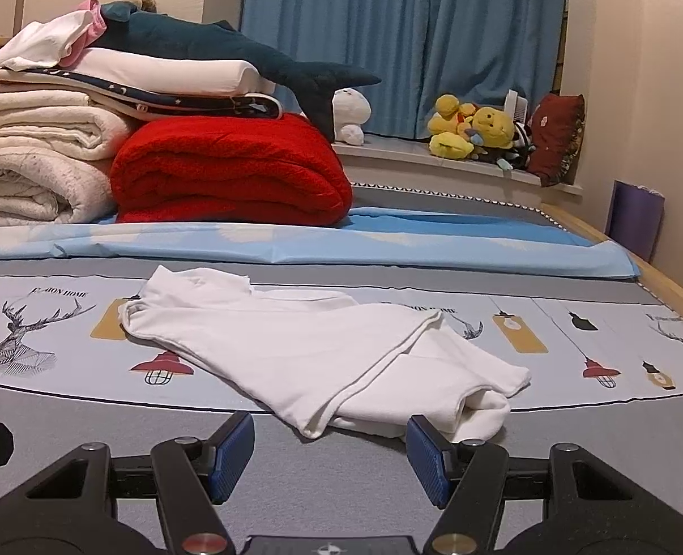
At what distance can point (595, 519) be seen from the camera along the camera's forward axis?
0.053 m

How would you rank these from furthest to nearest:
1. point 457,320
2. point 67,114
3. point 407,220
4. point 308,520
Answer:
1. point 407,220
2. point 67,114
3. point 457,320
4. point 308,520

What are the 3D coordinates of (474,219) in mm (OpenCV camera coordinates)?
(399, -180, 1231)

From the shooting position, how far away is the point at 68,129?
0.870m

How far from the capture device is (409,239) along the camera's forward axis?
93.8 centimetres

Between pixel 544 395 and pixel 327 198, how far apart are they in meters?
0.661

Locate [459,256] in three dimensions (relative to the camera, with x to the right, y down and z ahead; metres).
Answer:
(0.255, -0.049, 0.894)

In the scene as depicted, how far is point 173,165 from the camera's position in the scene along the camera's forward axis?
2.908 feet

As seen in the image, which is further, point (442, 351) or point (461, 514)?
point (442, 351)

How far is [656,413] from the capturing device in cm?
46.5

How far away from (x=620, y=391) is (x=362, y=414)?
1.357 ft

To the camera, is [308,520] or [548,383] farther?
[548,383]

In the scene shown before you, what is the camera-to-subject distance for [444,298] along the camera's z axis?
0.742 m

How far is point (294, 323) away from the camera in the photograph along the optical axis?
1.883ft

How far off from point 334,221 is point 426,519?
0.806 metres

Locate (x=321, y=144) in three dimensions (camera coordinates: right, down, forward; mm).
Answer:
(-48, -341, 1045)

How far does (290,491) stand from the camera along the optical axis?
334 mm

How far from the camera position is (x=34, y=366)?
0.430 meters

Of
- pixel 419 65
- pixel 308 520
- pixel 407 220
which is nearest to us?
pixel 308 520

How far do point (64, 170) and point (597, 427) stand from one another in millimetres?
1141

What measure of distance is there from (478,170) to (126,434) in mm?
1476

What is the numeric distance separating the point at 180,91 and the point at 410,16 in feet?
4.800

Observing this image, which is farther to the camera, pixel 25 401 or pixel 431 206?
pixel 431 206
